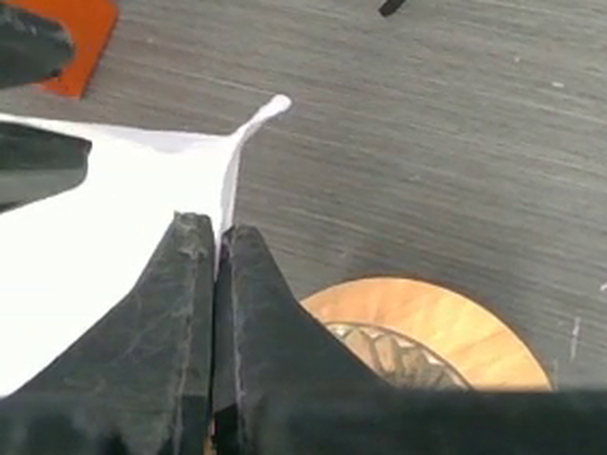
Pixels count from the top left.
Question: is the point at (125, 301) further away than 80 millimeters from cam
Answer: Yep.

Question: Depth reading at the point at (73, 314)? Reply in plain English.
Answer: Estimated at 164 millimeters.

Question: closer to camera: the point at (507, 50) or the point at (99, 325)? Reply in plain English.
Answer: The nearer one is the point at (99, 325).

Question: Range to the point at (367, 142)? Reply in plain English.
Answer: 443 millimeters, roughly.

Question: What's the depth of the point at (234, 95) in this frame? Reply in plain English.
Answer: Close to 463 millimeters.

